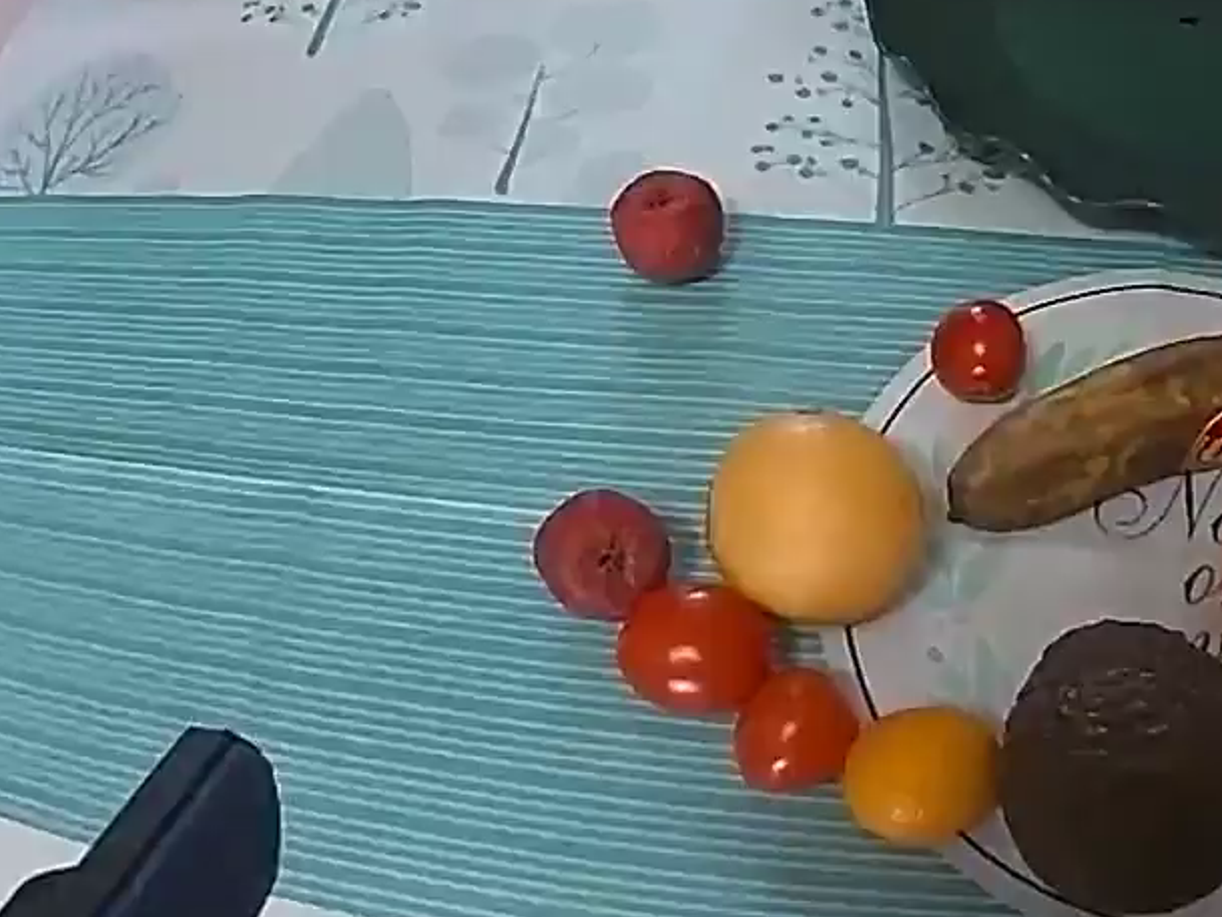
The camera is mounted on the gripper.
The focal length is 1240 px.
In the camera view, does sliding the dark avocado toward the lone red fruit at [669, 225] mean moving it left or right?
left
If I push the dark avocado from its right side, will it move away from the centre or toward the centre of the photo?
toward the centre
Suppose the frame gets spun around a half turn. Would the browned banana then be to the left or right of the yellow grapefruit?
left
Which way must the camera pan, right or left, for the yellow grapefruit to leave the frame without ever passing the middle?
left
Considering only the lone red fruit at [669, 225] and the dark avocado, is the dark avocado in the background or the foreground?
the foreground
